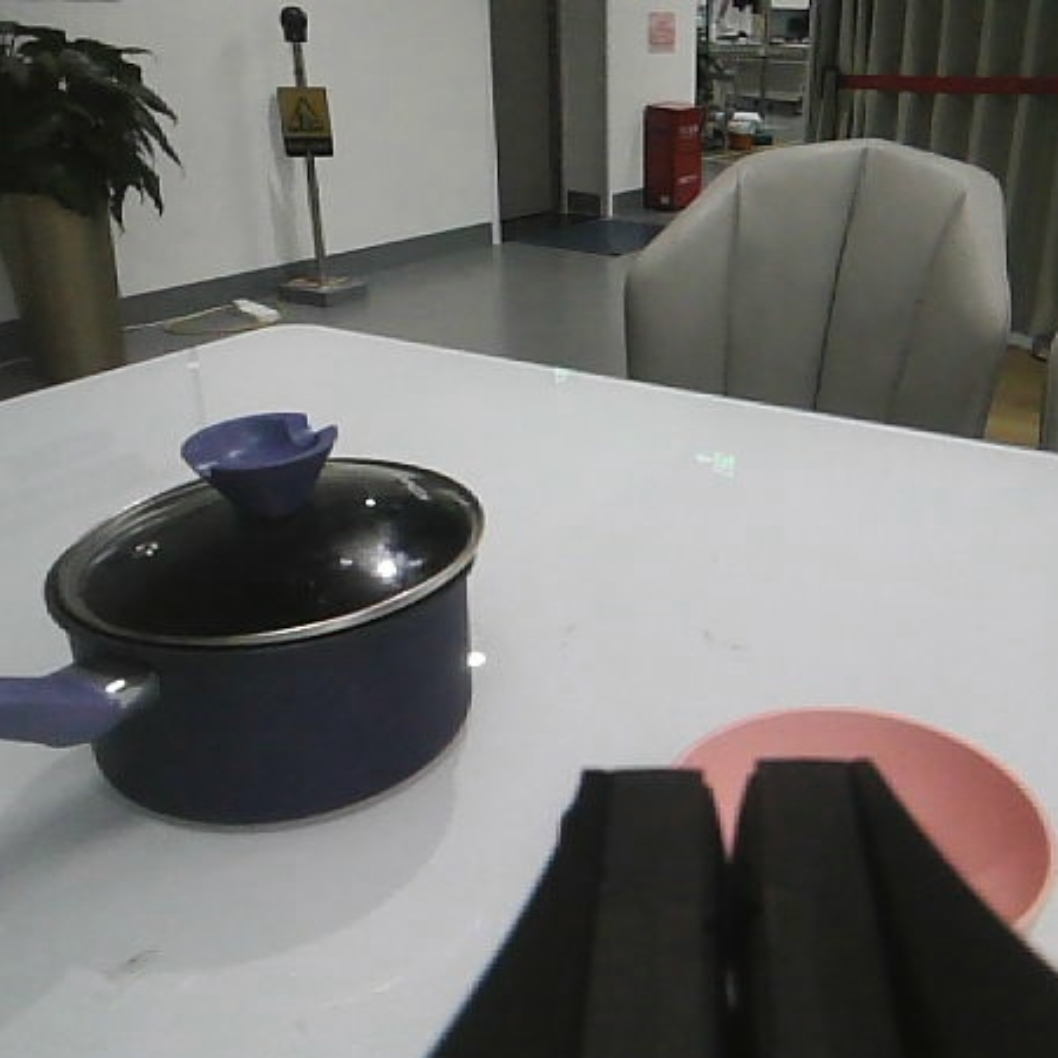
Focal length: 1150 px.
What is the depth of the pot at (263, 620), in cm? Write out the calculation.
True span ≈ 17.6 cm
Edge pixels: (67, 551), (467, 705)
Span in the image = √((467 - 67)² + (705 - 551)²) = 429 px
Depth = focal length · true span / span in the image = 1150 · 17.6 / 429 = 47.2 cm
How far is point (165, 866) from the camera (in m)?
0.445
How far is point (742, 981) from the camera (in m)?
0.083
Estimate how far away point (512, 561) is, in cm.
69.8
